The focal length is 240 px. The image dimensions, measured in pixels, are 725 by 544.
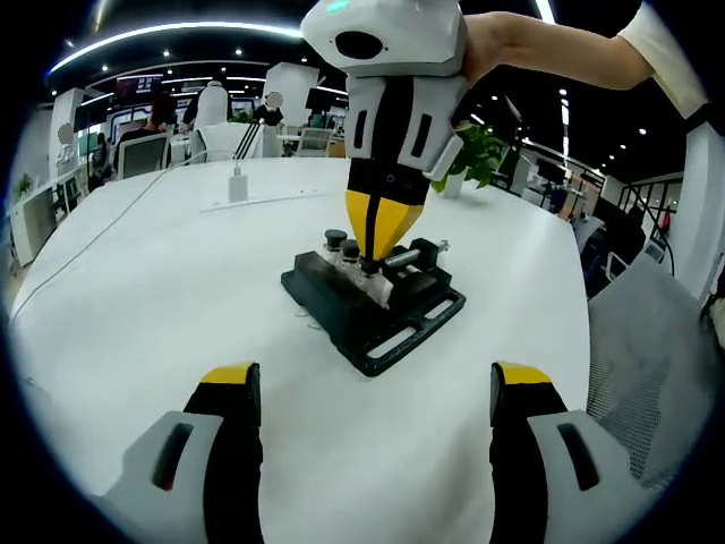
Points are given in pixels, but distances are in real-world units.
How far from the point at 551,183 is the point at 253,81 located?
7.254 meters

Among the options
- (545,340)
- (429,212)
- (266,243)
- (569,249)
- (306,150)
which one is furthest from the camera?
(306,150)

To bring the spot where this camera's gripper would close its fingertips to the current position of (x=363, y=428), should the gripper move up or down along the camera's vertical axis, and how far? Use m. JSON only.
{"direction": "down", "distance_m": 0.042}

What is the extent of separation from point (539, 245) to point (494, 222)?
15.1 cm

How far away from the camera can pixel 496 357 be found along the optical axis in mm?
187

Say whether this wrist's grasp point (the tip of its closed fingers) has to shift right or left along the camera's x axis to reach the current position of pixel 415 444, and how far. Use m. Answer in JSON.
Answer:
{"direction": "right", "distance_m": 0.023}

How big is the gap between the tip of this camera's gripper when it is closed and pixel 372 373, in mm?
43

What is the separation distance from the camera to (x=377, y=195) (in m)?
0.151

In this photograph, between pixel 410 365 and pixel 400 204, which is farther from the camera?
pixel 410 365

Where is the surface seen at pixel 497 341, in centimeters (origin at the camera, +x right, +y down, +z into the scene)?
(12.6, 7.8, 20.6)

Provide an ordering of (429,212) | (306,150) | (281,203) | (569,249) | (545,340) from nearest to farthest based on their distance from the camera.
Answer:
1. (545,340)
2. (281,203)
3. (429,212)
4. (569,249)
5. (306,150)

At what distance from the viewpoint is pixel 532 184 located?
4.317 metres

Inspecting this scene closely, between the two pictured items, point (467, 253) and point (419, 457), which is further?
point (467, 253)

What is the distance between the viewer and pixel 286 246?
29.5 cm

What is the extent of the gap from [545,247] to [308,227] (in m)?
0.607

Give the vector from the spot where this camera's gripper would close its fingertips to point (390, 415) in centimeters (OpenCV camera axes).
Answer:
(0.9, 3.9, 1.6)

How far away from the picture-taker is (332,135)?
2849 millimetres

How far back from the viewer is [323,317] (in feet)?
0.585

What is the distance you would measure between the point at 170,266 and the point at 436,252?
0.309 meters

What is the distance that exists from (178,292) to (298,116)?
5.393 metres

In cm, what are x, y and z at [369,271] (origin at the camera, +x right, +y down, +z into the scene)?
(-0.1, 0.6, 16.8)

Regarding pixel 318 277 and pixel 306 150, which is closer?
pixel 318 277

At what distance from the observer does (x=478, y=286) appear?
0.961ft

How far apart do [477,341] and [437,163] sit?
16.6 cm

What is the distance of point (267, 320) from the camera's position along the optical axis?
18.3 centimetres

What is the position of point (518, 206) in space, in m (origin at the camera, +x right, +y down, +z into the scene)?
(0.778, -0.298, 1.073)

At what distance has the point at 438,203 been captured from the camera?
661 millimetres
